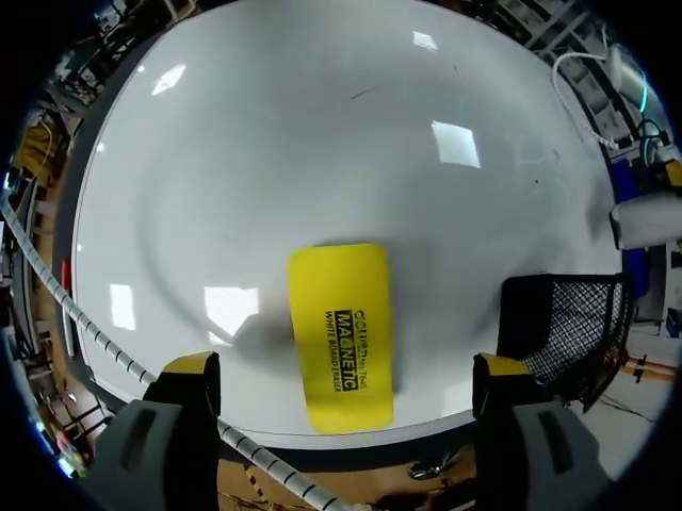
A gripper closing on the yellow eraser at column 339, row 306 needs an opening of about 4.8 cm.
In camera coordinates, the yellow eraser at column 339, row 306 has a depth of 10.7 cm.
